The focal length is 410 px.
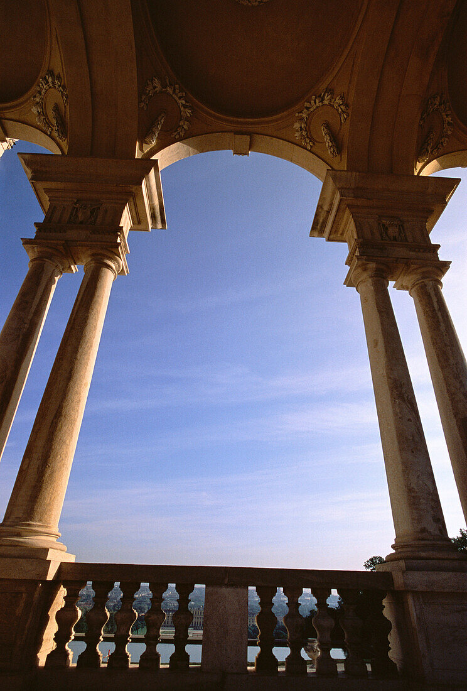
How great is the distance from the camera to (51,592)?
6.99 meters

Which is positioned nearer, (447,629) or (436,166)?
(447,629)

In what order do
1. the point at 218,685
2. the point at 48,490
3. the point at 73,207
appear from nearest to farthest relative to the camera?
1. the point at 218,685
2. the point at 48,490
3. the point at 73,207

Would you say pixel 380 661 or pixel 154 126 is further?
pixel 154 126

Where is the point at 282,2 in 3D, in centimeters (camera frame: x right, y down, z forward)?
(177, -1230, 1463)

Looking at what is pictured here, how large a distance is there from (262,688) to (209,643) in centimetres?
100

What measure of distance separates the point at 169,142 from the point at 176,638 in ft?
47.9

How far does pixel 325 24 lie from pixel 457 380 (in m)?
13.4

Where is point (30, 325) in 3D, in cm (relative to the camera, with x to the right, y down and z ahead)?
(-485, -47, 973)

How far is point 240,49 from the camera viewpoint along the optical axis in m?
15.3

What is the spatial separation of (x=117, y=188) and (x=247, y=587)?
10.6 m

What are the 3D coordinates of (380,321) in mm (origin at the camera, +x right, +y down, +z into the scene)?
(3665, -589, 10188)

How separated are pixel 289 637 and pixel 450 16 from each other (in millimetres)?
17079

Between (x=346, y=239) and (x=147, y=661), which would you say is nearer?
(x=147, y=661)

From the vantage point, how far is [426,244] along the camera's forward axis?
1141 cm

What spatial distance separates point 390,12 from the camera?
12.6 metres

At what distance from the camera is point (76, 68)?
12.5 m

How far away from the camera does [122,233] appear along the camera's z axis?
11188 millimetres

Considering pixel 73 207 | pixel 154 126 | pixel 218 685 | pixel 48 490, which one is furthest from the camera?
pixel 154 126

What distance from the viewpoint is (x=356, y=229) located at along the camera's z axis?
11852mm

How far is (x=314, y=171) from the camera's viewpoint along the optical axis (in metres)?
15.4

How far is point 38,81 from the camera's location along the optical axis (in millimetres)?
14086

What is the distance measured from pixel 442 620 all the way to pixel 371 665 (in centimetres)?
146
